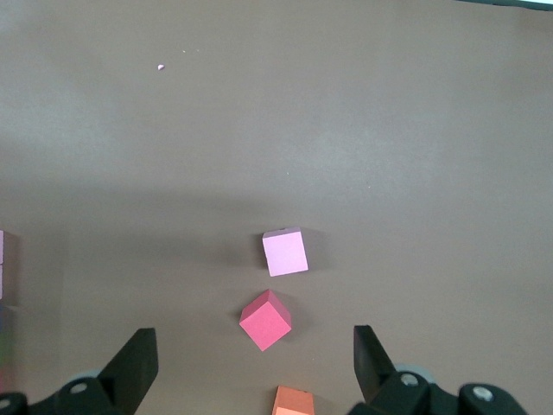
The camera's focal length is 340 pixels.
How far apart are pixel (x=454, y=328) and pixel (x=146, y=385) in real space, point to point, in mm?
576 mm
Range to pixel (x=332, y=375), in mm?
585 mm
How far apart, point to point, are pixel (x=358, y=47) and pixel (x=3, y=150), in mm?
616 mm
Please tell me the depth of pixel (x=25, y=130) as seen from the camera. Give it in mm.
558 mm
What's the distance from my viewpoint to pixel (x=227, y=329), in mm?
582 mm
depth of pixel (x=454, y=328)
Give it in mm.
570 mm
